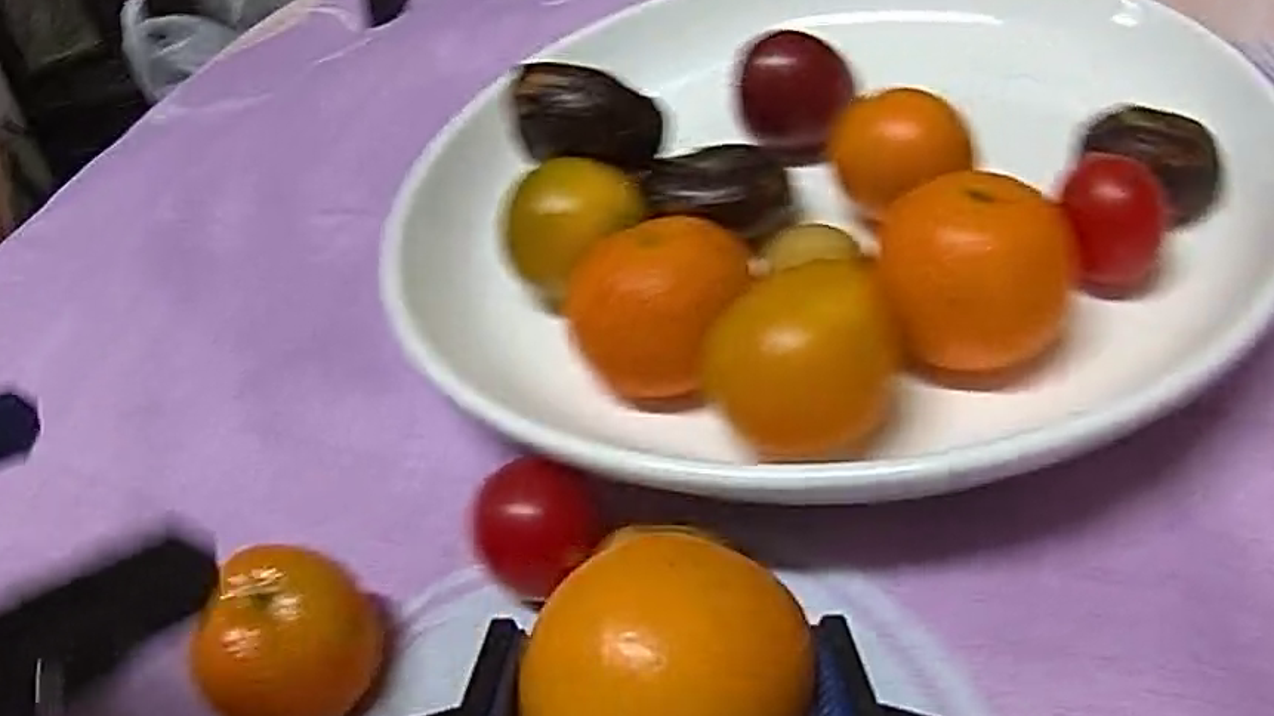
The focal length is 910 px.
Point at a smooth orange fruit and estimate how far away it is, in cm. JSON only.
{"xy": [665, 700], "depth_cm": 9.6}
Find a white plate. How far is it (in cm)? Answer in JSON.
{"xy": [983, 40], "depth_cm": 28.9}
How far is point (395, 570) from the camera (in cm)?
20.7
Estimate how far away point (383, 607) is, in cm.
19.9
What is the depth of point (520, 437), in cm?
17.5
